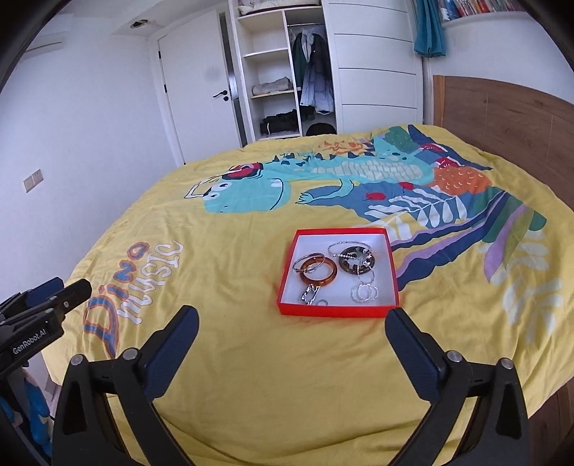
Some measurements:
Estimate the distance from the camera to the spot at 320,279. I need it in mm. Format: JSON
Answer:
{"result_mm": 429}
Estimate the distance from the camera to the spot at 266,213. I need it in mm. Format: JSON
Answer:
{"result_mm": 632}
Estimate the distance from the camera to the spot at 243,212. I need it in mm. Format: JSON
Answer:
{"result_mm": 659}
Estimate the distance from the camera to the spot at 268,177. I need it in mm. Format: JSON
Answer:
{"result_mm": 847}
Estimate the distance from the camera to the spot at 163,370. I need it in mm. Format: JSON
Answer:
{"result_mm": 66}
